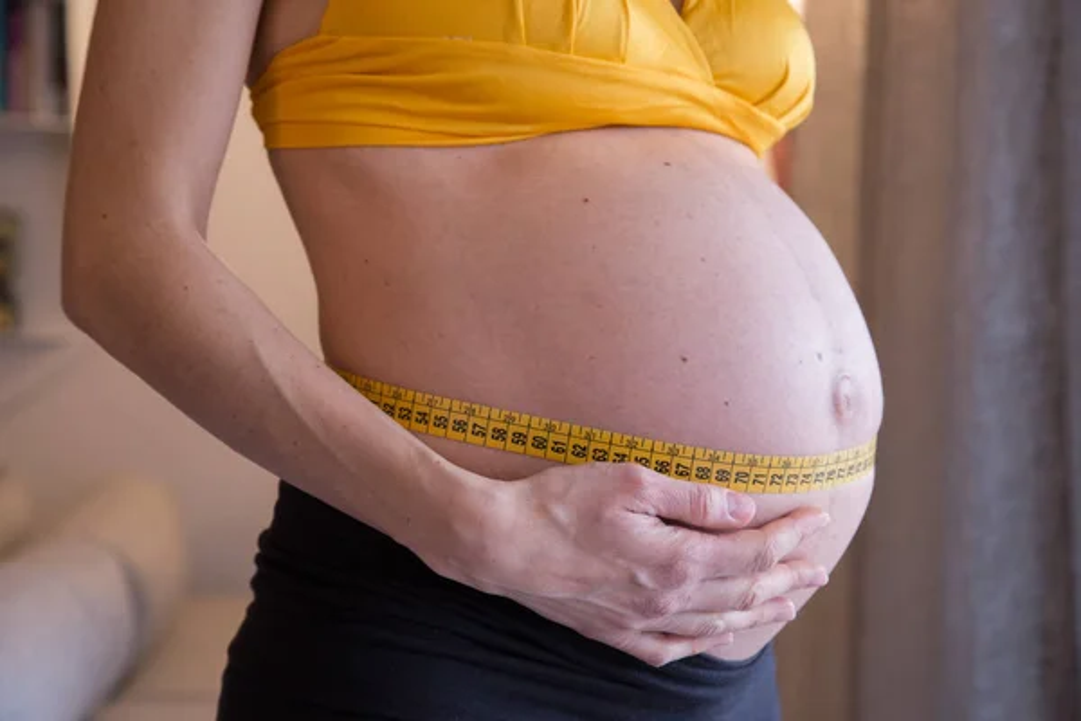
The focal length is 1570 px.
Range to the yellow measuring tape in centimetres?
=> The depth is 80.3 cm.
